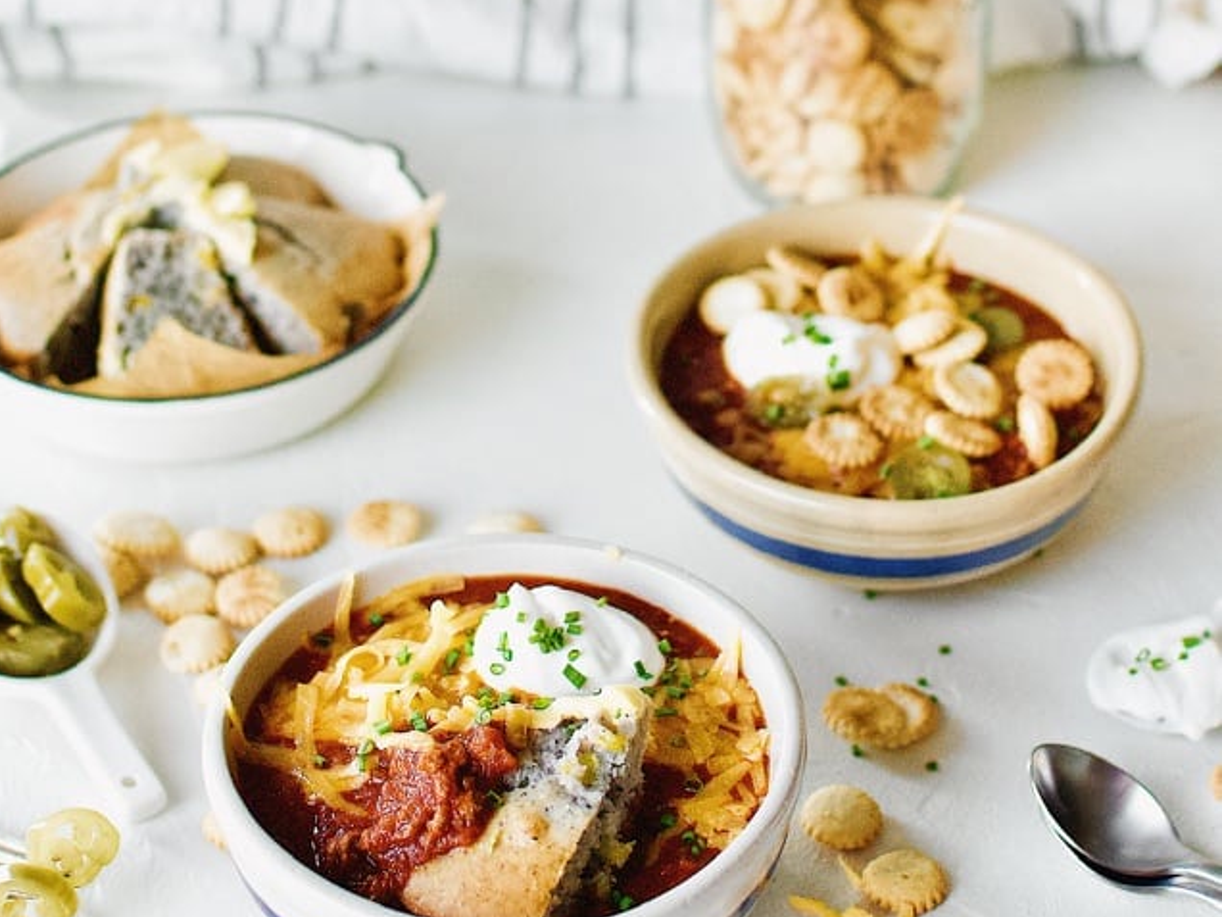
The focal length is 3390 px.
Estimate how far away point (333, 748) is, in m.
0.810
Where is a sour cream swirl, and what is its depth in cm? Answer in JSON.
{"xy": [562, 643], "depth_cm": 81.2}
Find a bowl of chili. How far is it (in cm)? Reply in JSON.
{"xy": [419, 708], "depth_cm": 80.6}
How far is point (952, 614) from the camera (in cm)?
91.8
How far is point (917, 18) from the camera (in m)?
1.078
